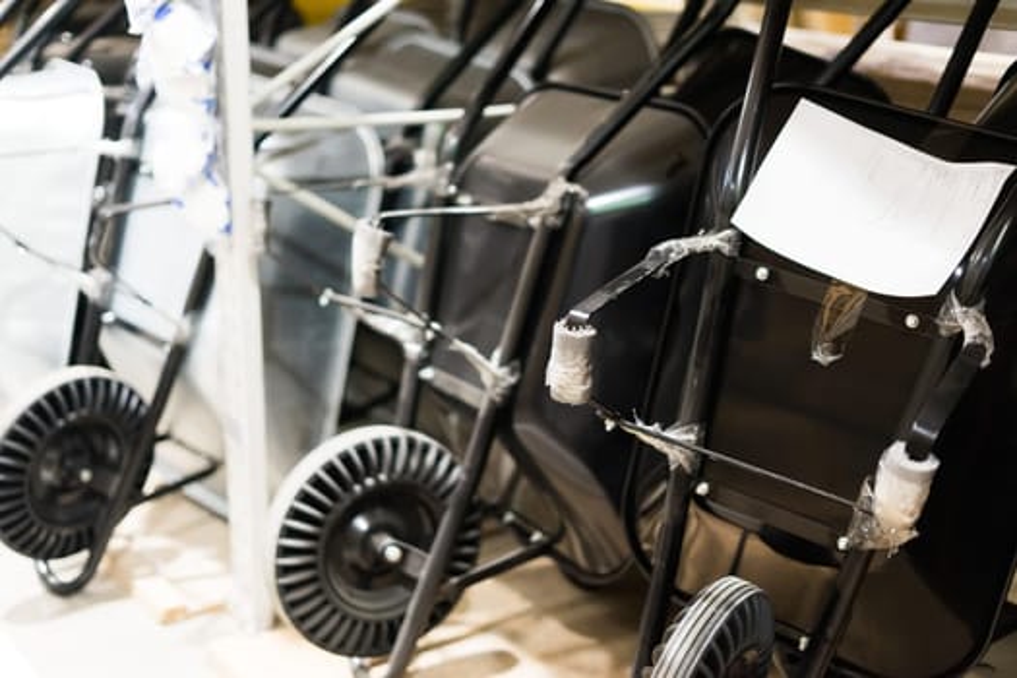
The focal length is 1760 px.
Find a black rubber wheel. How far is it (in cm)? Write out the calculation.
Location: (353, 529)
Edges: (312, 642), (409, 431)
Apparent span = √((409 − 312)² + (642 − 431)²) = 232 px
Real span ≈ 36.0 cm
Distance = focal length × real span ÷ apparent span = 1760 × 36.0 ÷ 232 = 273.1 cm
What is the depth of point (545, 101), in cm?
279.5
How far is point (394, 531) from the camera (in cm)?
275.9
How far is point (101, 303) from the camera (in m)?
3.08
